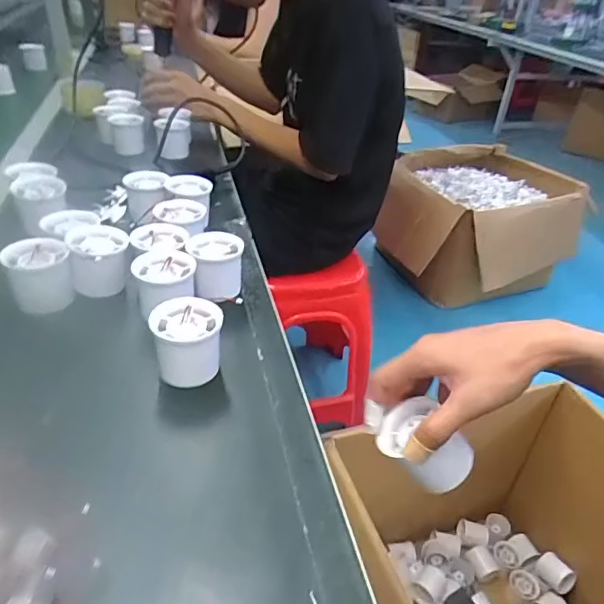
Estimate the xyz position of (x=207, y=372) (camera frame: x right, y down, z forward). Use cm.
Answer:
(-8.0, 6.0, 41.5)

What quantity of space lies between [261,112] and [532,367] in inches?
39.36

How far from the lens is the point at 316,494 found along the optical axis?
33.1 cm

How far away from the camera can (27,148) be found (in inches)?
34.42

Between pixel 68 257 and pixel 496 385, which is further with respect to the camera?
pixel 68 257

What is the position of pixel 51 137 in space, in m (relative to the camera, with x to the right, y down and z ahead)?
(-0.438, -0.288, 0.872)

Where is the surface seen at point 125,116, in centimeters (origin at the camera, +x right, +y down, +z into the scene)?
(-30.4, -31.9, 85.6)

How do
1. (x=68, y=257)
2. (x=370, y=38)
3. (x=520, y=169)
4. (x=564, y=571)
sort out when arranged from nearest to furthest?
(x=68, y=257) < (x=370, y=38) < (x=564, y=571) < (x=520, y=169)

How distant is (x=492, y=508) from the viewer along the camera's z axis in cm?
110.1

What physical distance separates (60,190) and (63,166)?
12.35 inches

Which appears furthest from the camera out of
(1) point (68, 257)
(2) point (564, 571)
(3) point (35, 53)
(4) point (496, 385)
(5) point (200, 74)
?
(3) point (35, 53)

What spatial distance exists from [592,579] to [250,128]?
1.056m

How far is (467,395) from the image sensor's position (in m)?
0.331

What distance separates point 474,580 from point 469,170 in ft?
5.392

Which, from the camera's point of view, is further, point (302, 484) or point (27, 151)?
point (27, 151)

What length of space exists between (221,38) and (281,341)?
1612 mm

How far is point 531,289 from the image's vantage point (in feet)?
6.571

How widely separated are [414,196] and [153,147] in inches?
41.38

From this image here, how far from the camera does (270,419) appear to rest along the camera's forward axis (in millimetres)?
388

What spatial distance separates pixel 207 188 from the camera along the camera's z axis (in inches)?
24.53

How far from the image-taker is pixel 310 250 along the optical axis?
1.010 metres

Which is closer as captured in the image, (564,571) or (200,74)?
(564,571)

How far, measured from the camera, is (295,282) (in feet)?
3.497
